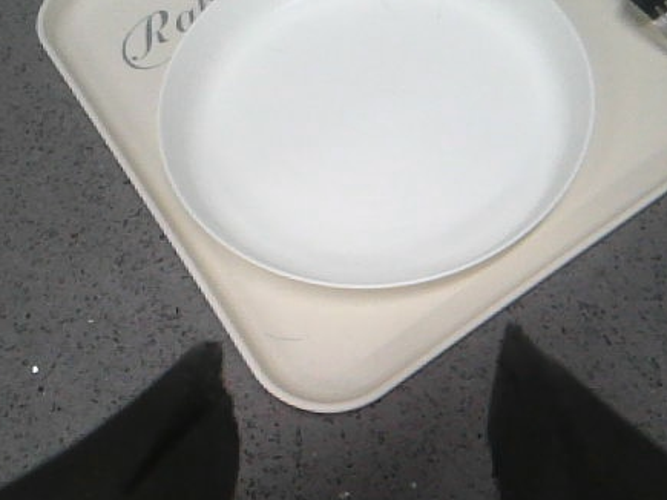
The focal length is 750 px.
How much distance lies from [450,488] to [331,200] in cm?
12.4

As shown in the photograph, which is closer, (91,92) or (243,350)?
(243,350)

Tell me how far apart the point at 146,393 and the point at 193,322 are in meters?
0.20

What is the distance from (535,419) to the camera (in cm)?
10.0

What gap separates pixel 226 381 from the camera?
285 mm

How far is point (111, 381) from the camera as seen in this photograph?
0.969 feet

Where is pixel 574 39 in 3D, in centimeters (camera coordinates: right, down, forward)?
(10.5, -9.2, 32.0)

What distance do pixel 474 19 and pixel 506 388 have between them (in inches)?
10.76

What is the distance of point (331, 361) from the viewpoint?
0.29 metres

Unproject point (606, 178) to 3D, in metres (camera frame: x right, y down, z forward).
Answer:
(0.113, -0.030, 0.307)

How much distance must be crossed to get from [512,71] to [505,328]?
0.403ft

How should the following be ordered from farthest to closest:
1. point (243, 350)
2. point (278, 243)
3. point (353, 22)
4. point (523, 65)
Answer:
point (353, 22) > point (523, 65) > point (278, 243) > point (243, 350)

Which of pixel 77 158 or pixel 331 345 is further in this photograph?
pixel 77 158

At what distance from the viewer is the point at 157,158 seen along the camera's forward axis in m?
0.34

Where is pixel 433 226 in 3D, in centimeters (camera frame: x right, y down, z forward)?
(4.1, -1.0, 30.5)

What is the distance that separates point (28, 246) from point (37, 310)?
0.03m

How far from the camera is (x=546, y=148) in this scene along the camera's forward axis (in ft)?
1.02

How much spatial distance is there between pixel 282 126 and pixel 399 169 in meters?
0.06

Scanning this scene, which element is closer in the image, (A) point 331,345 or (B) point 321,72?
(A) point 331,345

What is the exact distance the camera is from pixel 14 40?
15.24 inches

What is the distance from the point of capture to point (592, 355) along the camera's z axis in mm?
275

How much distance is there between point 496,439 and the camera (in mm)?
117

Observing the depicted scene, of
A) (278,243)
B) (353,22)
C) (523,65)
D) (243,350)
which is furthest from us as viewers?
(353,22)
